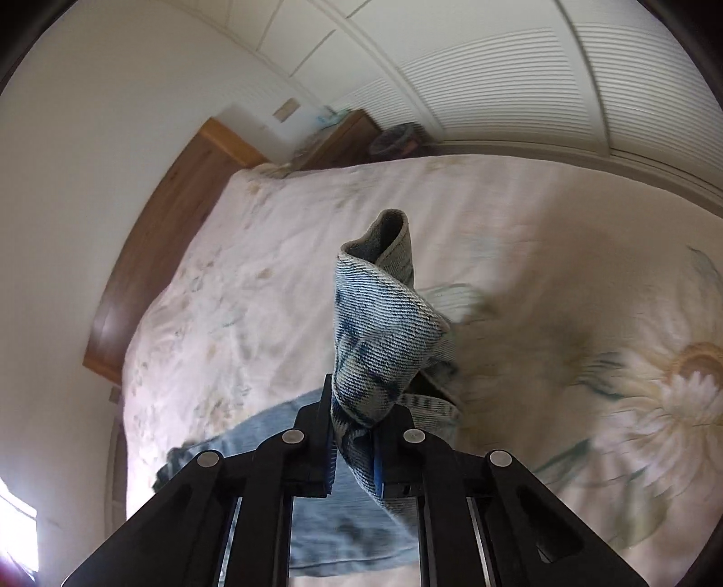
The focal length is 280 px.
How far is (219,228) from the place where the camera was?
3.352 ft

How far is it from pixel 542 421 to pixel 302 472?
0.138 metres

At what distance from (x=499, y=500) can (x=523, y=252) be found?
18.2cm

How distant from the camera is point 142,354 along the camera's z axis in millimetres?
989

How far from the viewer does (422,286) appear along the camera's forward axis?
23.5 cm

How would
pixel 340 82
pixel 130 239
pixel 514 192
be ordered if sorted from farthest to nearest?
pixel 130 239
pixel 340 82
pixel 514 192

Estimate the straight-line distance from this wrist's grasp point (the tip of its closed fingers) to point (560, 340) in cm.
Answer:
12.7

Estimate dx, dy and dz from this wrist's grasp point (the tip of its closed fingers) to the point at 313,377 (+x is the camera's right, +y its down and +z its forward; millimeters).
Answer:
(-45, 33, 145)

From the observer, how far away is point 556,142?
606mm

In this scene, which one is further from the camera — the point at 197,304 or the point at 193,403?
the point at 197,304

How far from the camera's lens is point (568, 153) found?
583 mm

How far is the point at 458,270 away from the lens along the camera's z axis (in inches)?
8.49

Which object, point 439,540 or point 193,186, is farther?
point 193,186

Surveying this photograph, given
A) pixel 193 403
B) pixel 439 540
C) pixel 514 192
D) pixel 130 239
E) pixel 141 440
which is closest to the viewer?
pixel 439 540

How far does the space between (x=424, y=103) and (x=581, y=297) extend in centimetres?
112.9

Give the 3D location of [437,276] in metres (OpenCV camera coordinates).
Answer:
(0.068, -0.028, 0.228)

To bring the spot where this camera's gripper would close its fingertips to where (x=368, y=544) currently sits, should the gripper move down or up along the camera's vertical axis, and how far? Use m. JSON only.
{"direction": "down", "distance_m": 0.125}

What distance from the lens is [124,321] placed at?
1.298 metres

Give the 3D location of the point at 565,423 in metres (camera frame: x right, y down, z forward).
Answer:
(0.119, 0.065, 0.116)

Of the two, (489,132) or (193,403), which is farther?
(489,132)

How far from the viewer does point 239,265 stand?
2.209ft

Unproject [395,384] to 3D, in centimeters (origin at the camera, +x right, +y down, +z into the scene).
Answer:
(1.1, 2.3, 8.0)

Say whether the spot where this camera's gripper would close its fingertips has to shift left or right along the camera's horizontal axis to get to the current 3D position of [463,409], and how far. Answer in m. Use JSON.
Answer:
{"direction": "right", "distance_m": 0.069}

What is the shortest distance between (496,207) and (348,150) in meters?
1.253

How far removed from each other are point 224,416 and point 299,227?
1.149 feet

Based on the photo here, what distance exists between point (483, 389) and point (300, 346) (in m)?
0.209

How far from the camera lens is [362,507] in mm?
159
